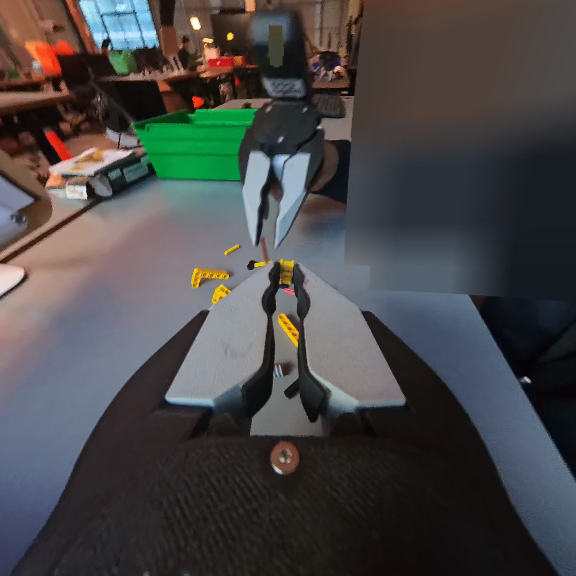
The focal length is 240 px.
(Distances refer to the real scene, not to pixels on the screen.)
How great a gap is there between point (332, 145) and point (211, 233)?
8.16 inches

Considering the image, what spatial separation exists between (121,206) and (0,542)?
0.45 m

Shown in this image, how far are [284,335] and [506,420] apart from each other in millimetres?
175

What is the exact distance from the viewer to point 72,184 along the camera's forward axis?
1.407 feet

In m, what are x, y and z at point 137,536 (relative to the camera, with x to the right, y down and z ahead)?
(-0.025, 0.041, 0.040)

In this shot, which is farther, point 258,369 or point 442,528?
point 258,369

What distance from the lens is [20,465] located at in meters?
0.16

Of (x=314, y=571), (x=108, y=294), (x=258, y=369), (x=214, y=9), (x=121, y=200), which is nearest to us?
(x=314, y=571)

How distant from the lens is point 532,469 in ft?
0.50

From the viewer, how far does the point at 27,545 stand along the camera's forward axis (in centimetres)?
13.4

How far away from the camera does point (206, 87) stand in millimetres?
3857

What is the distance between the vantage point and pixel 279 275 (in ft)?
0.44

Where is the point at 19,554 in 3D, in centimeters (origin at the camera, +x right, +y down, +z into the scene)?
(-14.7, 14.6, 13.2)

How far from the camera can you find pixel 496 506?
4.7 cm

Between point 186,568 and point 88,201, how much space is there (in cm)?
60.2

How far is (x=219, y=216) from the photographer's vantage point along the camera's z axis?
15.94 inches

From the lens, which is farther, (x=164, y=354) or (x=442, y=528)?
(x=164, y=354)

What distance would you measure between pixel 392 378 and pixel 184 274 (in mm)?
282

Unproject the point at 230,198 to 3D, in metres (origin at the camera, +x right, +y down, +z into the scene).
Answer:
(-0.110, -0.168, 0.457)

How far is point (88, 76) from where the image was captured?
11.279ft

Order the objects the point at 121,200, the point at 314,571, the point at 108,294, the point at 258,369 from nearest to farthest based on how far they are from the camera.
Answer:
the point at 314,571, the point at 258,369, the point at 108,294, the point at 121,200

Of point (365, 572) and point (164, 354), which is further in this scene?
point (164, 354)

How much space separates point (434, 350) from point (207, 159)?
1.667ft
